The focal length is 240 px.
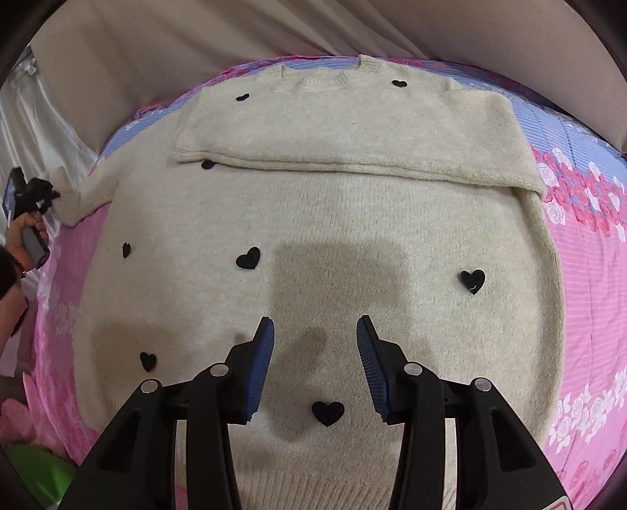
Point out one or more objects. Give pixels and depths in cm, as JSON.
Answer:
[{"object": "cream knit sweater", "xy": [321, 219], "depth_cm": 17.0}]

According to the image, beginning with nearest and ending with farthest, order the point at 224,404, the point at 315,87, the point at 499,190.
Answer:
1. the point at 224,404
2. the point at 499,190
3. the point at 315,87

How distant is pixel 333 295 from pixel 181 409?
0.10m

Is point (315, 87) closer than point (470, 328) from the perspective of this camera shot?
No

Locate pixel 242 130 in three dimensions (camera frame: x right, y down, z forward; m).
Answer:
(-0.077, -0.144, 0.233)

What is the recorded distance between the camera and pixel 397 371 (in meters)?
0.08

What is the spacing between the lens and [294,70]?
0.28 meters

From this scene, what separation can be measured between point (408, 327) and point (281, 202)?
126mm

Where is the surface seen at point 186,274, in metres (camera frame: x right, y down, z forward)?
(-0.097, 0.010, 0.169)

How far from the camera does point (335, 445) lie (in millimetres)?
107

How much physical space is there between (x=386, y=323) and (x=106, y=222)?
0.33m

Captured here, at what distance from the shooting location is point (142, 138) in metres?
0.30

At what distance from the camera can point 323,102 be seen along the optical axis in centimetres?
23.2

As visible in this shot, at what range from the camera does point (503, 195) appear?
15.0cm

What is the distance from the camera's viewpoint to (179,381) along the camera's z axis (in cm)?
13.5

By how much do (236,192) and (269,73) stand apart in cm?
25.3

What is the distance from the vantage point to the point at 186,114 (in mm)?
294

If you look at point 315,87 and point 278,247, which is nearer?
point 278,247
